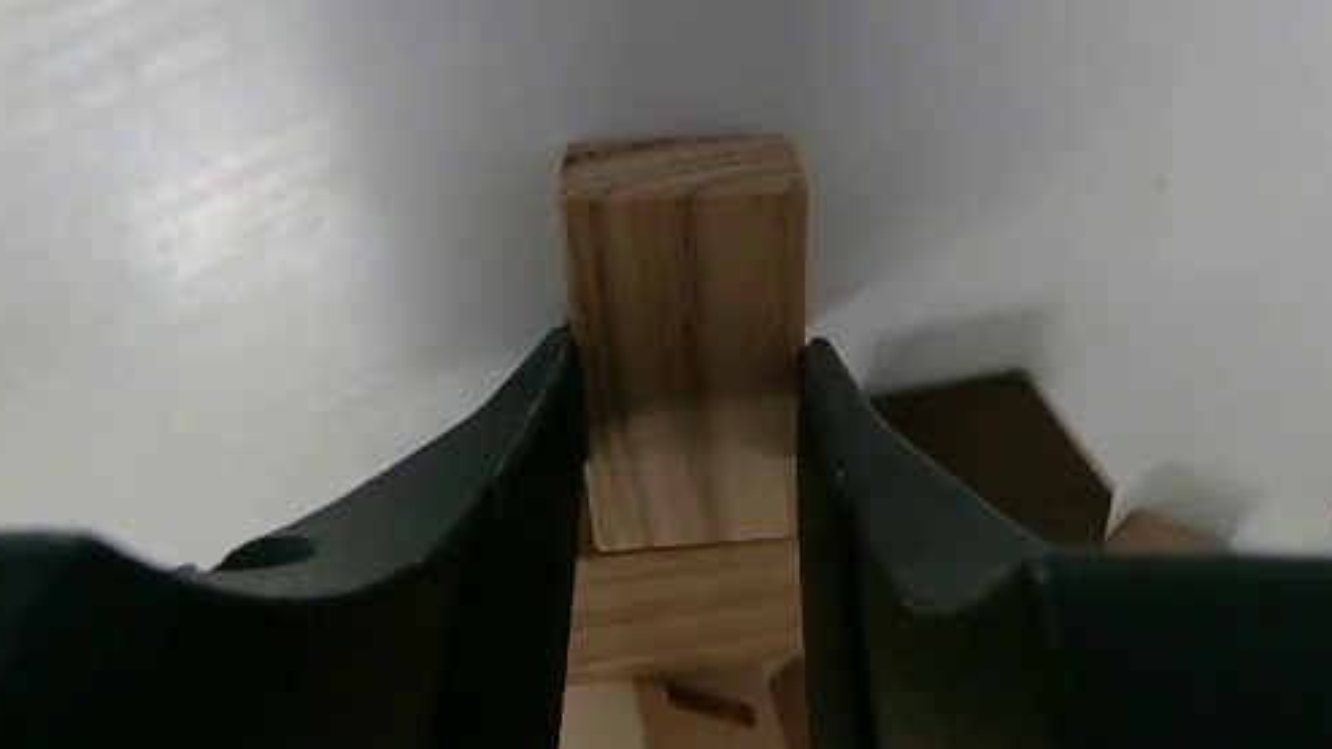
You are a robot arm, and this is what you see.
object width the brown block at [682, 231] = 28 mm
